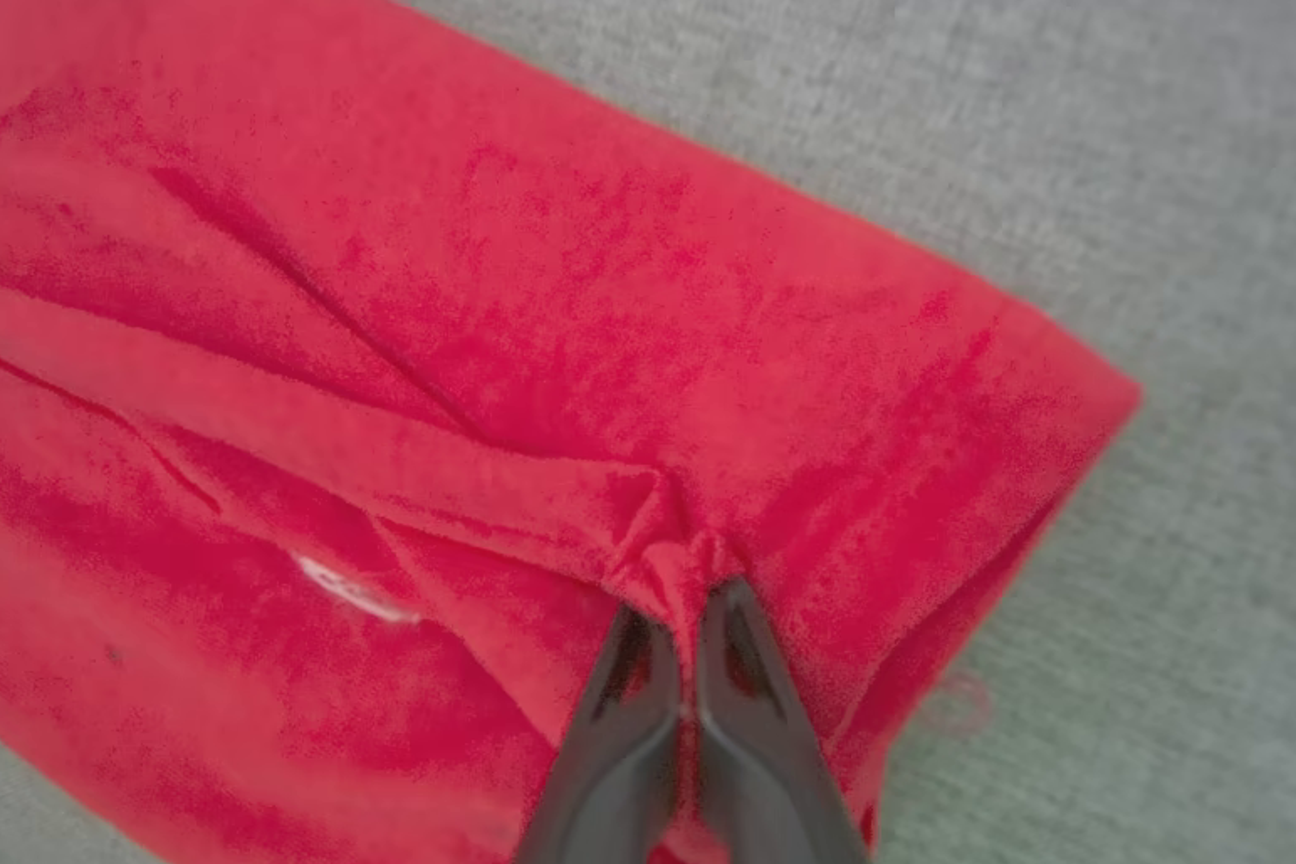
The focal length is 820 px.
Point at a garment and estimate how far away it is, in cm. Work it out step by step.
Pixel: (220, 358)
Edge pixels: (74, 793), (445, 30)
Apparent size = √((445 − 74)² + (793 − 30)²) = 848 px
Physical size ≈ 13.7 cm
Distance from the camera = focal length × physical size ÷ apparent size = 820 × 13.7 ÷ 848 = 13.2 cm
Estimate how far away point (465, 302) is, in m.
0.12
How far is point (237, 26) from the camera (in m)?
0.12
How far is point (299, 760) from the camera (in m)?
0.12
